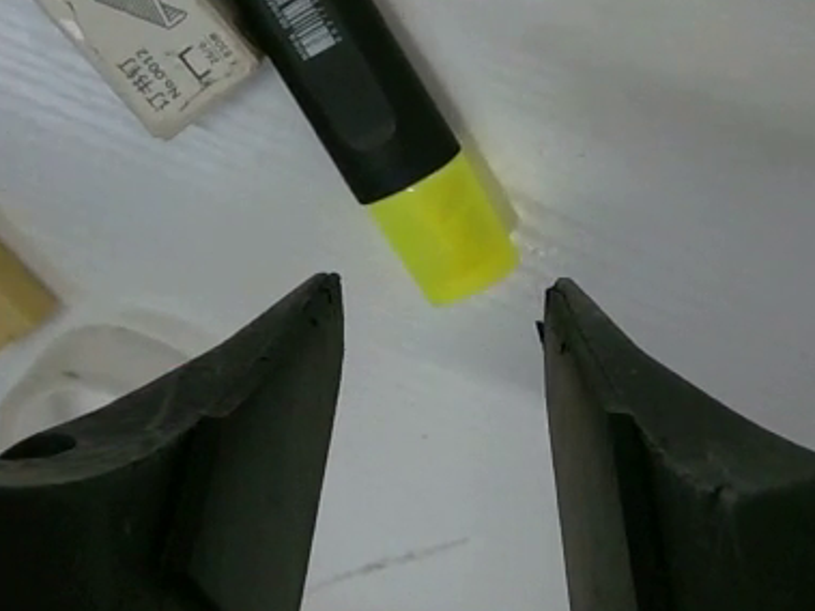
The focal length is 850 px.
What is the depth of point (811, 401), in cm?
23.5
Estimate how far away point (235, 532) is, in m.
0.086
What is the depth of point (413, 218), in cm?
19.5
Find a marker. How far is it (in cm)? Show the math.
Location: (308, 9)
Opposite edges: (307, 119), (406, 58)
Size in the image = √((406 - 307)² + (119 - 58)²) = 116 px
Actual size ≈ 2.6 cm
Depth = focal length × actual size / size in the image = 850 × 2.6 / 116 = 19.1 cm
